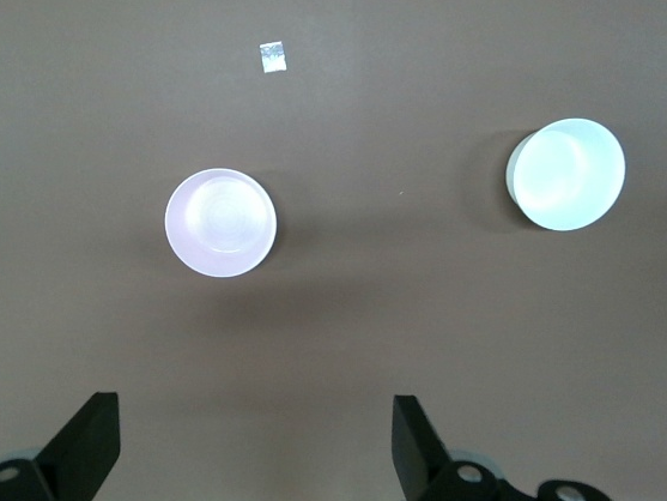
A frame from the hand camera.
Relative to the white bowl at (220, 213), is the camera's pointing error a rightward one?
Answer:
yes
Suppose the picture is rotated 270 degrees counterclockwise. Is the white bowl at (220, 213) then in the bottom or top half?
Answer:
top
